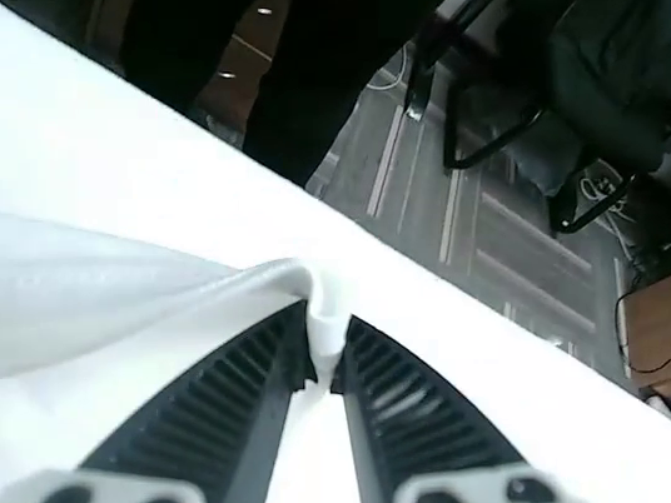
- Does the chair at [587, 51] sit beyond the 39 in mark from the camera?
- Yep
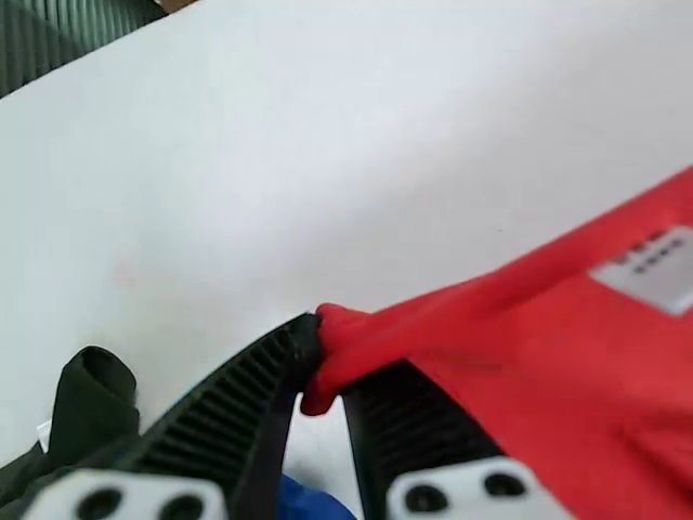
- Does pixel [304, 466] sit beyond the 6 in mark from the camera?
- Yep
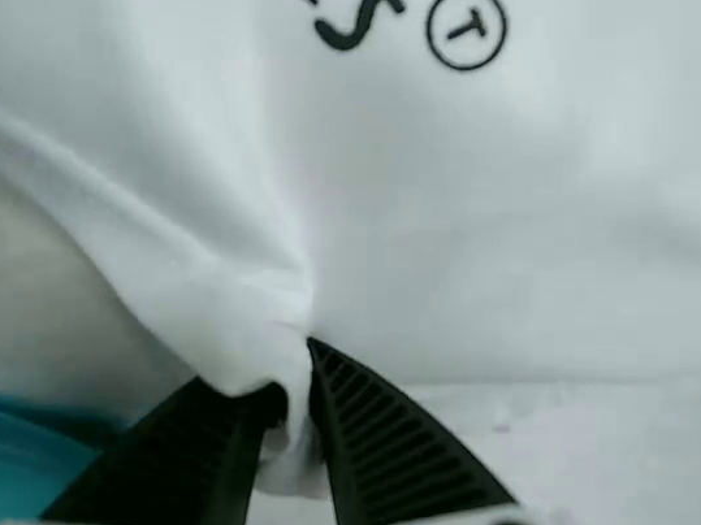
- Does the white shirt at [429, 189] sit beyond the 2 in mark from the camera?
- Yep
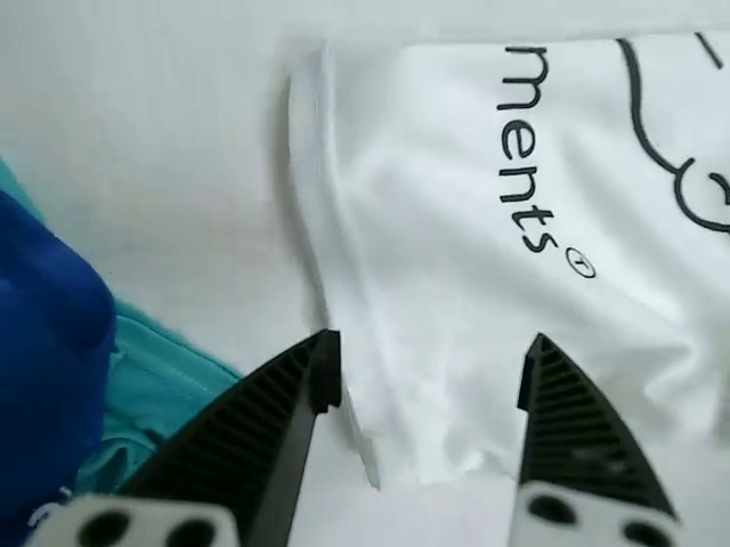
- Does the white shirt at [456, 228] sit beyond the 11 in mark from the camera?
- Nope
